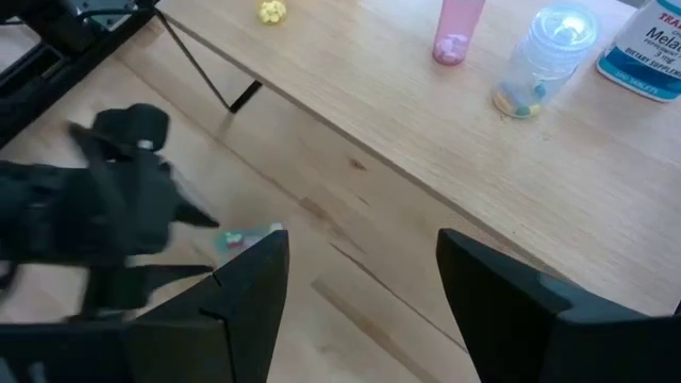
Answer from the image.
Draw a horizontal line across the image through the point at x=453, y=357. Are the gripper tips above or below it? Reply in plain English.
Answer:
In the image, the gripper tips are above the point at x=453, y=357.
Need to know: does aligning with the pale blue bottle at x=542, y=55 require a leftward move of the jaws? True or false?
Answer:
False
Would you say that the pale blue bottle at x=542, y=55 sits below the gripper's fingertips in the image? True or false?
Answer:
False.
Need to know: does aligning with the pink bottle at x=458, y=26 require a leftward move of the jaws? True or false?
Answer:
False
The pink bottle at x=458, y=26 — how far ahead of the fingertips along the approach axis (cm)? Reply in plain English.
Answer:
Measured along the approach axis, the fingertips are short of the pink bottle at x=458, y=26 by 13.2cm.
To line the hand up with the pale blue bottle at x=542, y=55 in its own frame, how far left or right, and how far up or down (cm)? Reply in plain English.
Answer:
The in-plane displacement from the gripper axis to the pale blue bottle at x=542, y=55 amounts to 9.1cm to the right and 5.8cm up.
